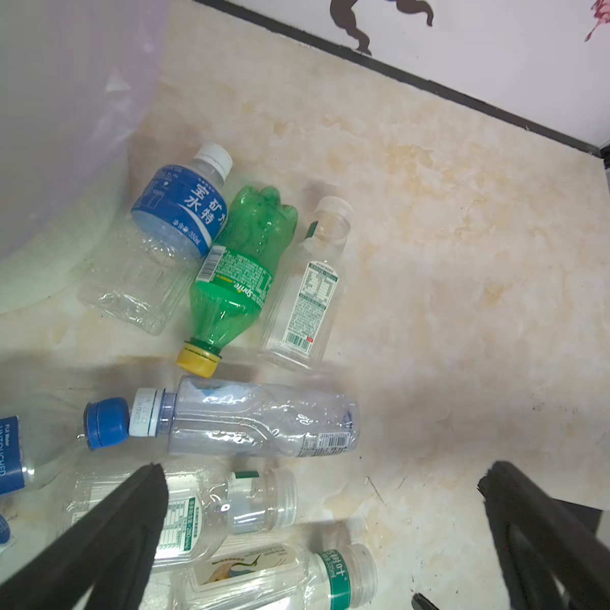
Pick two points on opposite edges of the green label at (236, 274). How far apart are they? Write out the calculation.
Physical span ≈ 5.6 cm
Edge pixels: (204, 261), (270, 288)
Apparent span = √((270 − 204)² + (288 − 261)²) = 71 px
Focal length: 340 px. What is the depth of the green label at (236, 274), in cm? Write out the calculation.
Depth = focal length × physical span ÷ apparent span = 340 × 5.6 ÷ 71 = 26.8 cm
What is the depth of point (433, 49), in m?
0.484
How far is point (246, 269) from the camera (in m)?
0.275
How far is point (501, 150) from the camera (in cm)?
52.9
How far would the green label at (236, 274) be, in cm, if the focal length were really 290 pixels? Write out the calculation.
Depth = focal length × physical span ÷ apparent span = 290 × 5.6 ÷ 71 = 22.9 cm
